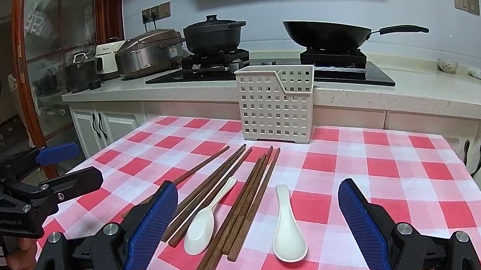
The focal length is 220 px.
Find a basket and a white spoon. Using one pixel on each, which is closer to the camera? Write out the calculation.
Basket: pixel (276, 95), depth: about 42.1 cm
White spoon: pixel (199, 232), depth: about 22.6 cm
Depths: 22.6 < 42.1
Closer: white spoon
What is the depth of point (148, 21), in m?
1.230
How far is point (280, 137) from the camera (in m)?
0.455
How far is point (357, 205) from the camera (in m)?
0.092
